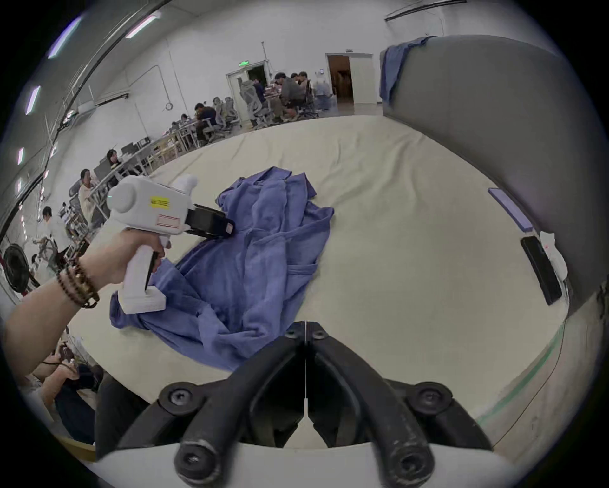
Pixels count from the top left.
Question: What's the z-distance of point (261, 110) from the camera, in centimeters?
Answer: 294.9

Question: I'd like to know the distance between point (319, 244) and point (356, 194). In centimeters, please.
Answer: 15.4

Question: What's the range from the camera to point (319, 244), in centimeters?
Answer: 28.4

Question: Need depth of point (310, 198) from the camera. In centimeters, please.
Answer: 37.4

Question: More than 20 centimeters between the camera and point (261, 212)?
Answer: yes

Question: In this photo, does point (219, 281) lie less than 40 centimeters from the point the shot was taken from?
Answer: yes

